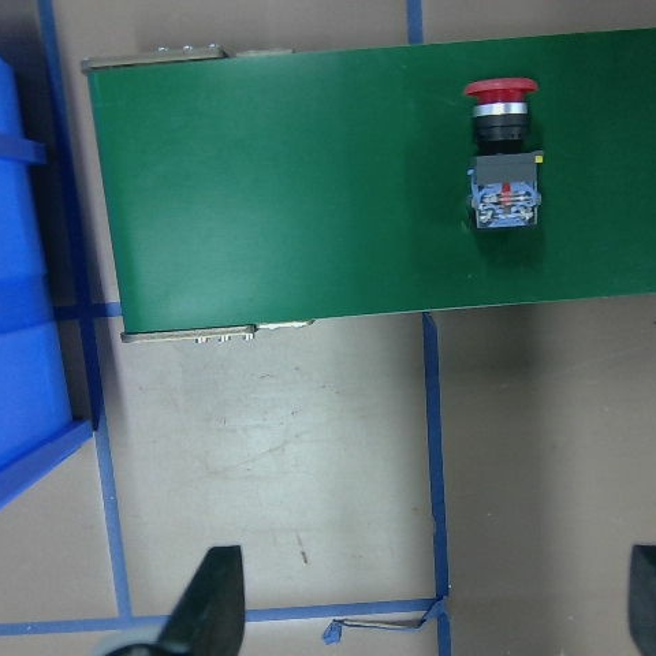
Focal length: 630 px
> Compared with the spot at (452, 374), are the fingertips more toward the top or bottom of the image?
Bottom.
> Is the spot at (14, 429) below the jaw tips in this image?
No.
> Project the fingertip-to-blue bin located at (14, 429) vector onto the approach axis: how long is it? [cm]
~21.4 centimeters.
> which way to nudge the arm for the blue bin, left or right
Left.
